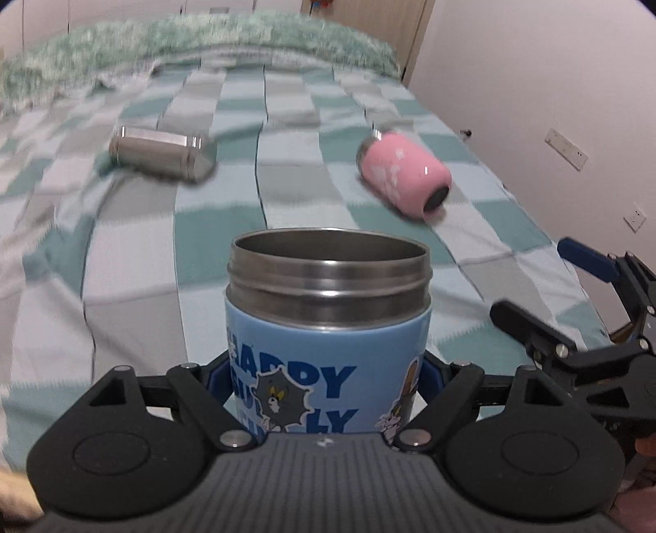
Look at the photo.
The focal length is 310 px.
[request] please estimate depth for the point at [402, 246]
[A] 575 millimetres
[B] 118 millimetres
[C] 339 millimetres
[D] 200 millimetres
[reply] B
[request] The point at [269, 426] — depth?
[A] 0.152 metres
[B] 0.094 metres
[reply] B
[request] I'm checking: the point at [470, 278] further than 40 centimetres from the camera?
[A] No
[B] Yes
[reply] A
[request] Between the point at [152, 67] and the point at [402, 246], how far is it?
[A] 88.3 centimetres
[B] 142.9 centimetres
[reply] A
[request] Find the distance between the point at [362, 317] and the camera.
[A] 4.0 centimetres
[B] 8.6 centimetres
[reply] B
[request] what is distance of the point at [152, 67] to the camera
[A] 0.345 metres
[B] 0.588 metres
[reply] B
